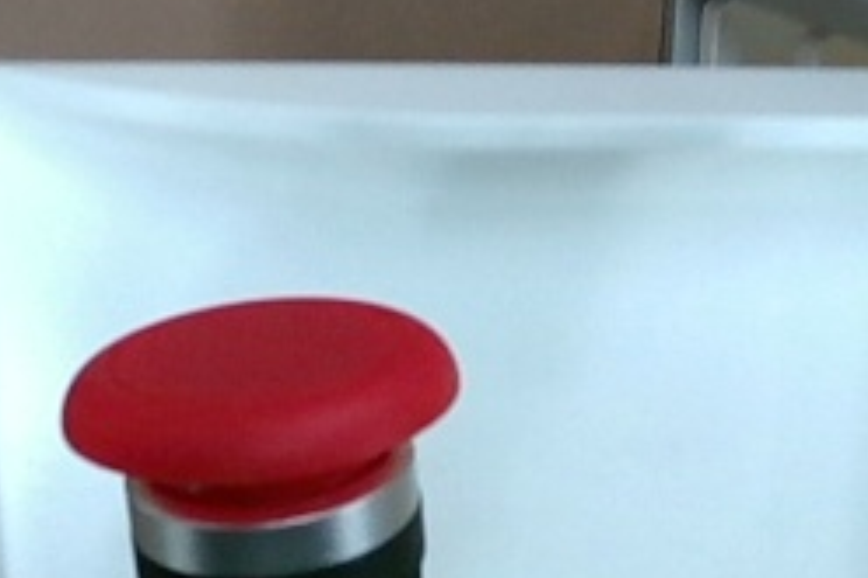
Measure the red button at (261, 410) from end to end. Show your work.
True size ~ 3.8 cm
Edge pixels: (69, 438), (457, 382)
Apparent size = sqrt((457 - 69)**2 + (438 - 382)**2) = 392 px
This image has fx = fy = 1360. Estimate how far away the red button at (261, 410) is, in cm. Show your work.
Distance = focal length * true size / apparent size = 1360 * 3.8 / 392 = 13.2 cm
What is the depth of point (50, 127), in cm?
22.9
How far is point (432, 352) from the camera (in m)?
0.139
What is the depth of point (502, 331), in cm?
25.3
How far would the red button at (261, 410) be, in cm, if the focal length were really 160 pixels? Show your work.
Distance = focal length * true size / apparent size = 160 * 3.8 / 392 = 1.6 cm
